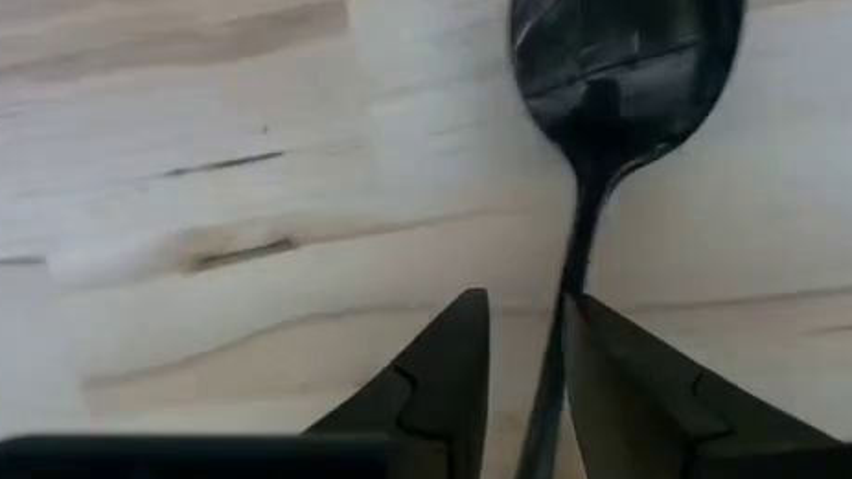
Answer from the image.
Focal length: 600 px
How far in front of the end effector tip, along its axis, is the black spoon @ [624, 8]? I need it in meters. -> The approach depth from the fingertips to the black spoon @ [624, 8] is about 0.022 m.
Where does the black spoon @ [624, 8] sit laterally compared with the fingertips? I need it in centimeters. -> The sideways correction needed to align the end effector with the black spoon @ [624, 8] is 1.8 cm right.
